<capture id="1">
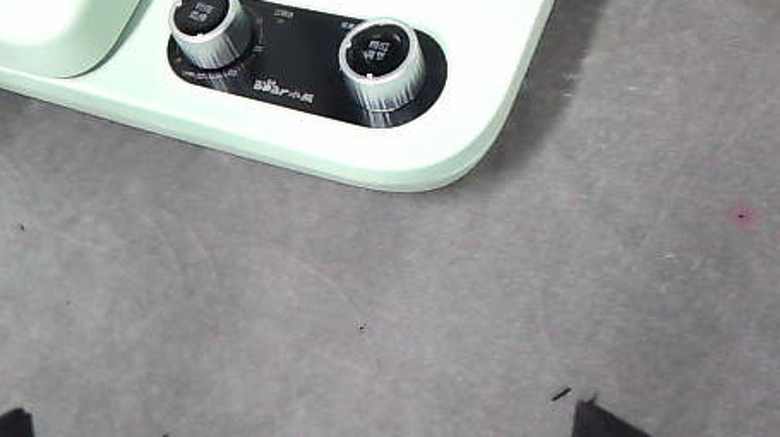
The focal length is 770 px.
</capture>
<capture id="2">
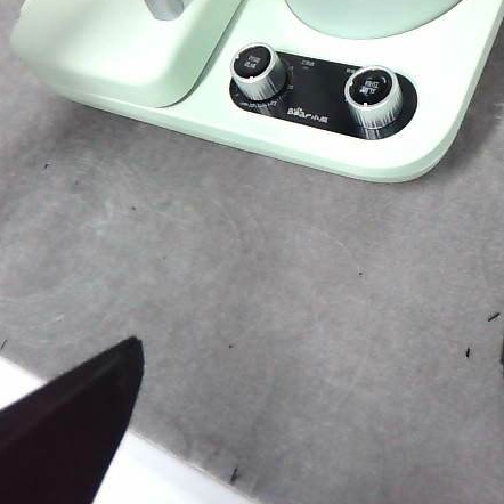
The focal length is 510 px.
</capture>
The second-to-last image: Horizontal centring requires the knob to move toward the right.
